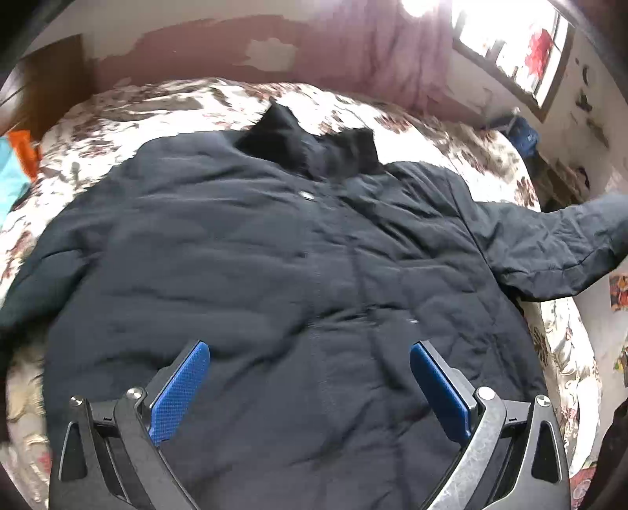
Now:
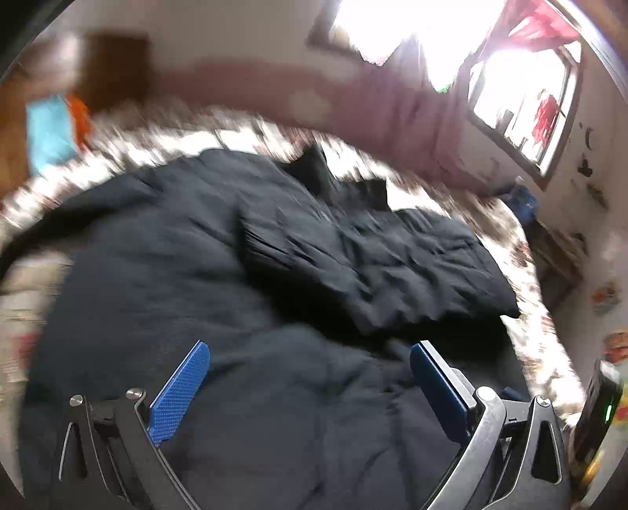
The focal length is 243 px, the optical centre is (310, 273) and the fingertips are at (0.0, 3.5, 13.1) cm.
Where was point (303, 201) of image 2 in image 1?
[275, 186]
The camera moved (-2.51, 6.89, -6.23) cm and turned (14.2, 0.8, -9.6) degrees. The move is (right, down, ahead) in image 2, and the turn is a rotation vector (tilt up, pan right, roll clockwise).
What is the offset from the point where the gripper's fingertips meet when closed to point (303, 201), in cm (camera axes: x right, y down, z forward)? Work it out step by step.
In image 1: (275, 186)
Lens distortion: small
With the camera's turn undone = (275, 186) rotated by (-14.2, -0.8, 9.6) degrees = (283, 245)
Shift in y = 245 − 201 = 44 px
Pixels from centre = 245 − 273 = -28 px
Depth = (focal length × move down − pixels from centre × move ahead) ÷ shift = (243 × 6.89 − (-28) × (-6.23)) ÷ 44 = (1674.27 − 174.44) ÷ 44 = 1499.83 ÷ 44 = 34.1 cm
Right of the camera ≈ -1.1 cm
Down from the camera ≈ -10.5 cm
Offset = (right, down, depth) − fingertips = (-1.1, -10.5, 34.1) − (0.0, 3.5, 13.1) = (-1.1, -14.0, 21.0) cm
Between the fingers? no
